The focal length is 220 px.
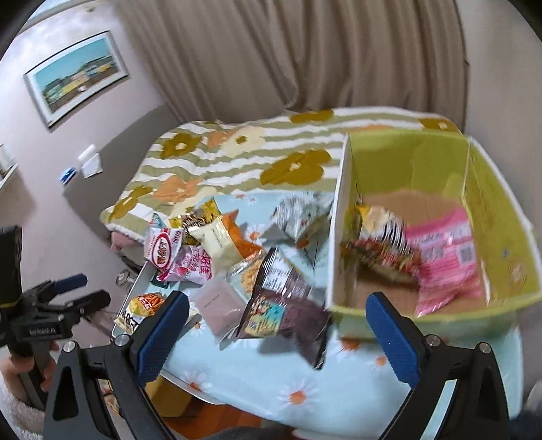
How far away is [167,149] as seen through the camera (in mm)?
1271

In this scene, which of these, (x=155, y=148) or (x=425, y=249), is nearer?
(x=425, y=249)

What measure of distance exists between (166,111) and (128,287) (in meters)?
1.347

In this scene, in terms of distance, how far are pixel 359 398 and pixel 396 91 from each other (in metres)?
1.495

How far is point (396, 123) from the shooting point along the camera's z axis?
90.0 cm

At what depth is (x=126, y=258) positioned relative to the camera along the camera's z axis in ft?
3.997

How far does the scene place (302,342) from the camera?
8.40 inches

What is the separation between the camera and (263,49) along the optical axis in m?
1.094

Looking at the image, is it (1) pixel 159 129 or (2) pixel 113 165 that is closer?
(2) pixel 113 165

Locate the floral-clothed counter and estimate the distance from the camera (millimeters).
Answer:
[275,380], 227 millimeters

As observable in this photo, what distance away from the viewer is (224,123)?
1.667 metres

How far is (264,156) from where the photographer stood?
1016mm

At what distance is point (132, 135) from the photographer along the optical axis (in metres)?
1.208

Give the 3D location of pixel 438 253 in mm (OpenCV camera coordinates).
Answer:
(206, 38, 207)

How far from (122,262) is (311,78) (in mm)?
1756

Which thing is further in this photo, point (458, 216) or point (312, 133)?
point (312, 133)

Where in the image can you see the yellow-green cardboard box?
(501, 218)

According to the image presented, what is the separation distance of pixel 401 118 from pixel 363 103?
34.4 centimetres

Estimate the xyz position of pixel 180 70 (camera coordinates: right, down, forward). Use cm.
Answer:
(-68.8, -115.2, 126.2)

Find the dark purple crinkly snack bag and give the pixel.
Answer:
(286, 310)
